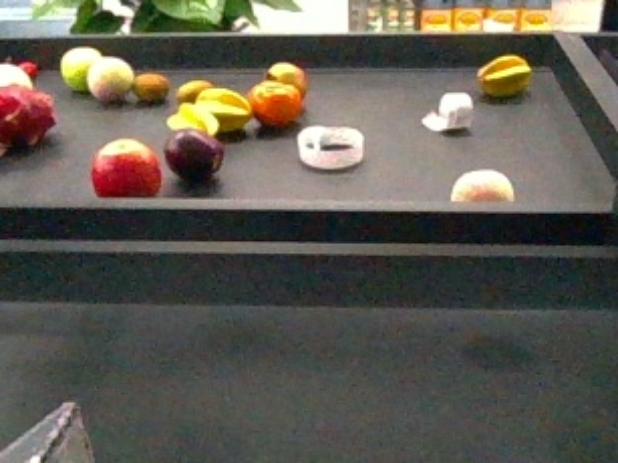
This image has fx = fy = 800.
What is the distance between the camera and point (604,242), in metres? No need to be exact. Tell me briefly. Point (604,242) is at a depth of 0.91 metres.
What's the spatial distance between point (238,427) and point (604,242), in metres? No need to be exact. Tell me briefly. The distance separating point (238,427) and point (604,242) is roughly 0.47 metres.
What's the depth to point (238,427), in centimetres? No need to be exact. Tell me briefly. In this image, the depth of point (238,427) is roughly 73 centimetres.
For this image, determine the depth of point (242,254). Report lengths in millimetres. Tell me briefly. Point (242,254) sits 870 millimetres from the camera.
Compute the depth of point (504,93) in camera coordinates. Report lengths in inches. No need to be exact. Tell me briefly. The distance from the camera to point (504,93) is 55 inches.
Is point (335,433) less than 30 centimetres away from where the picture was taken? No
